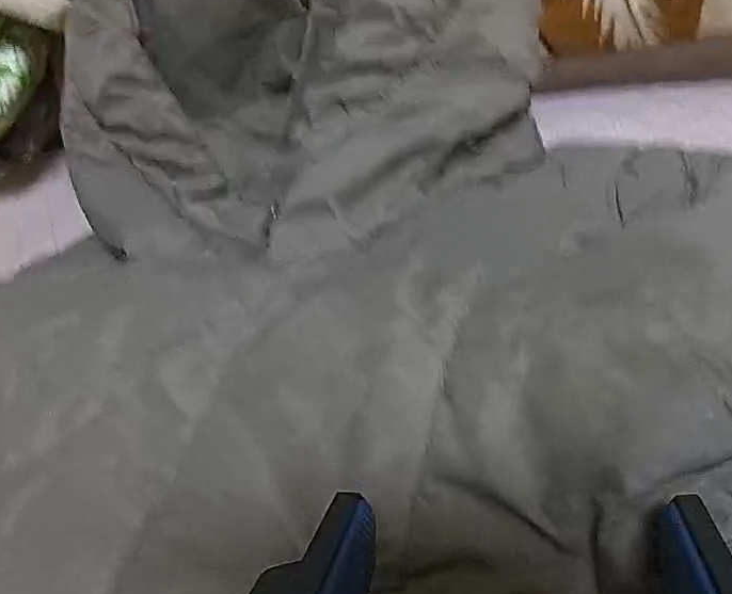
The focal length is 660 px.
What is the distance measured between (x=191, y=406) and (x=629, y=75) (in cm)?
32.7

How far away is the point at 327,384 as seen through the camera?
165 millimetres

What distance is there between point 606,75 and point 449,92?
0.154m

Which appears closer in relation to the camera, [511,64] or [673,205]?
[673,205]

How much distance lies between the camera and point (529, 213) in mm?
242

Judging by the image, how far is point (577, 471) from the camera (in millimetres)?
116

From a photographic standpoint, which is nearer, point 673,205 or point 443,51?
point 673,205

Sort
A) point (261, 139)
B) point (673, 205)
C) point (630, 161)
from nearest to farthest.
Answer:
point (673, 205)
point (630, 161)
point (261, 139)

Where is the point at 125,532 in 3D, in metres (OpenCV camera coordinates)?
(-0.064, 0.057, 0.152)

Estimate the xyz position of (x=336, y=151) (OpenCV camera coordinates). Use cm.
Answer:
(-1.4, -6.3, 28.3)

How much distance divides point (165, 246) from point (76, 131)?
11.5cm

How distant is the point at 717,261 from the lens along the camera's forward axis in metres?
0.157

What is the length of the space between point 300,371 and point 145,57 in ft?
0.773

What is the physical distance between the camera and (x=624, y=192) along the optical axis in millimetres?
236

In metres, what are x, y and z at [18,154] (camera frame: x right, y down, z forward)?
(-0.348, -0.140, 0.572)

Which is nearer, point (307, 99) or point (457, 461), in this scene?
point (457, 461)

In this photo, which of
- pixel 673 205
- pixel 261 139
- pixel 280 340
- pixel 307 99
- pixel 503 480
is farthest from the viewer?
pixel 261 139

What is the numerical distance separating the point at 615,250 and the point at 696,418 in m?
0.068

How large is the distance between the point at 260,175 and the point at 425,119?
10.8cm

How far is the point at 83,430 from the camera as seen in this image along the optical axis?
18.5cm

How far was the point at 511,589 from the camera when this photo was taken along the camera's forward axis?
108 mm

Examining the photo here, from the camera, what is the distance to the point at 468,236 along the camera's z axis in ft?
0.795

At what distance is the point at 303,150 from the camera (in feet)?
0.965
